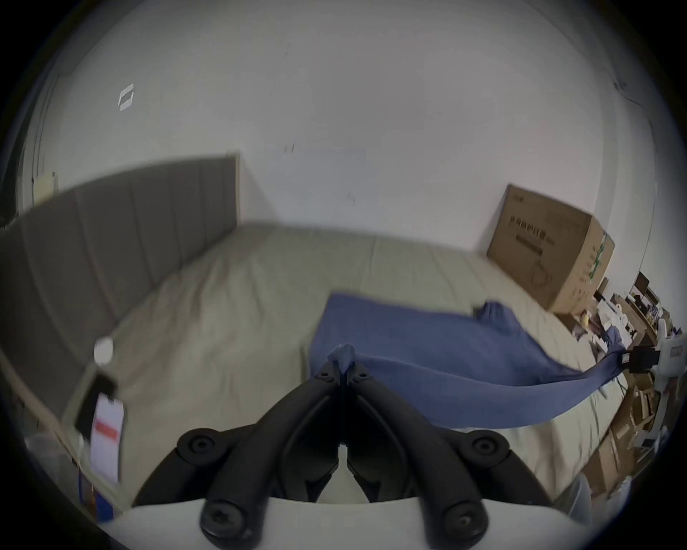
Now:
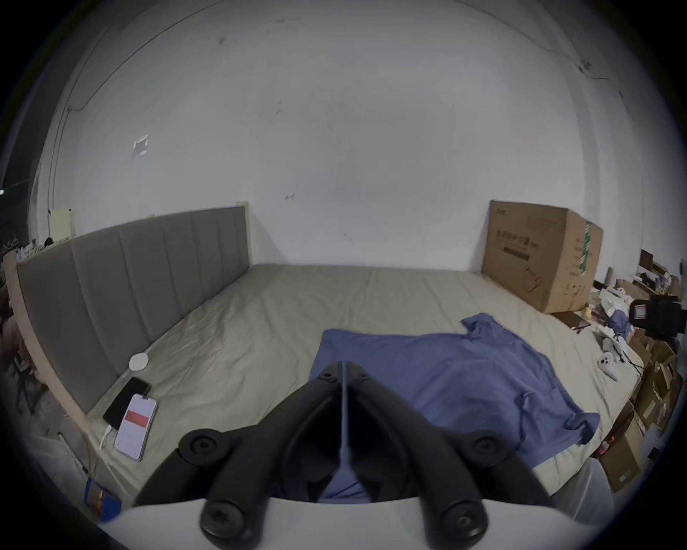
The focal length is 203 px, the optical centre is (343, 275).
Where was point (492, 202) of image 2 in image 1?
[509, 186]
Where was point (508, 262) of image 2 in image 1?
[518, 251]
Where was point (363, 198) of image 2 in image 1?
[372, 157]
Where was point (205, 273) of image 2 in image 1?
[184, 232]
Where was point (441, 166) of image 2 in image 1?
[462, 137]
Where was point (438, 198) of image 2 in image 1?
[454, 170]
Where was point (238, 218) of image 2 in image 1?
[227, 170]
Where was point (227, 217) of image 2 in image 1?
[212, 167]
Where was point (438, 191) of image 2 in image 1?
[455, 162]
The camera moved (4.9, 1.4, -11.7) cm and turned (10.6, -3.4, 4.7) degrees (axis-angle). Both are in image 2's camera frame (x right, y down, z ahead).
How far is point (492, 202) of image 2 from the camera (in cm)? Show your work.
In image 1: (509, 186)
Lens distortion: too large to triangulate
Estimated depth ≈ 103.2 cm
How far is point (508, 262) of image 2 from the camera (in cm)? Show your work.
In image 1: (518, 251)
Lens distortion: too large to triangulate
Estimated depth ≈ 91.0 cm
